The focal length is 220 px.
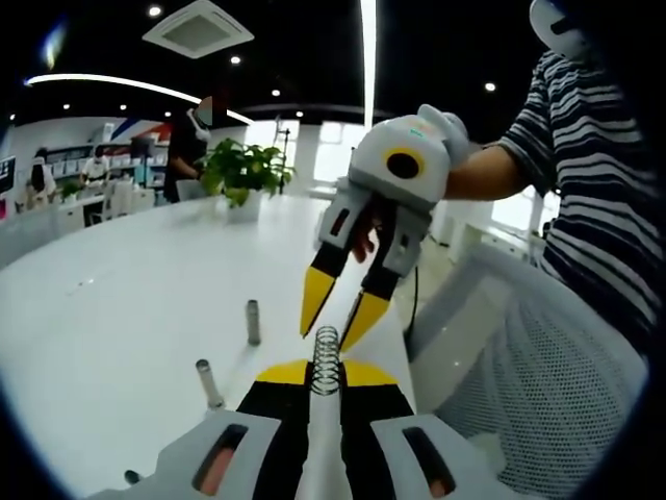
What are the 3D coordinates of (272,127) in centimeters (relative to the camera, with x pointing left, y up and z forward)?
(135.8, 305.7, 439.4)

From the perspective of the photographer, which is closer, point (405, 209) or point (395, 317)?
point (405, 209)

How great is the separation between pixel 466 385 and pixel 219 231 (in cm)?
72.8

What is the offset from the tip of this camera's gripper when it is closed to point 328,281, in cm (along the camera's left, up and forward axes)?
(0.5, 4.2, 3.7)

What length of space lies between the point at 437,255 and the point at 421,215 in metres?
3.88

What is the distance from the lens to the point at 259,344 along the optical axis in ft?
0.78

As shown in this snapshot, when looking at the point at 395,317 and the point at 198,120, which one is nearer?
the point at 395,317

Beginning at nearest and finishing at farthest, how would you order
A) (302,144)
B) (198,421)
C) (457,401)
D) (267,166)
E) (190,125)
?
(198,421)
(457,401)
(267,166)
(190,125)
(302,144)

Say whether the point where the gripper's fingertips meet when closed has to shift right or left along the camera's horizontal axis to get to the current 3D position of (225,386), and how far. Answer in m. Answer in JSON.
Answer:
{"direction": "left", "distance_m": 0.104}

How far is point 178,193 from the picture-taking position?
1183 mm

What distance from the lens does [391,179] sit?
0.15 meters

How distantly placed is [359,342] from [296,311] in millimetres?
102

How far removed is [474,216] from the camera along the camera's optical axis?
12.144 feet

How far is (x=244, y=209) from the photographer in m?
0.77

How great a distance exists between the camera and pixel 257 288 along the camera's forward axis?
361 mm

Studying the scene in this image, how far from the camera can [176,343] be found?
0.20m

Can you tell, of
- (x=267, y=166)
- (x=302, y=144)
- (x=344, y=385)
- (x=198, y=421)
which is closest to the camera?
(x=344, y=385)

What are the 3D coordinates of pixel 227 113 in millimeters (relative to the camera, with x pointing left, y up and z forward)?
(2496, 3528, 4086)

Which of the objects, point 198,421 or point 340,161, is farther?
point 340,161

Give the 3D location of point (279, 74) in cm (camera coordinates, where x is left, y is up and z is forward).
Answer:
(89.8, 325.1, 282.4)

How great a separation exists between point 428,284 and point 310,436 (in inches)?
98.05

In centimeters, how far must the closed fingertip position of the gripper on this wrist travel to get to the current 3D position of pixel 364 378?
3.2

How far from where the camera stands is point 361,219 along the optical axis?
0.18 m

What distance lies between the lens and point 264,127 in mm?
4398

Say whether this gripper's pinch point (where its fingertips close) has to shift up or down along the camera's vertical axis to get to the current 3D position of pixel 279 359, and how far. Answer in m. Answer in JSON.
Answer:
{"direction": "down", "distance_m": 0.053}

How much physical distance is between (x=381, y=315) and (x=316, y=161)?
4.93m

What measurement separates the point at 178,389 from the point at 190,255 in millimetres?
368
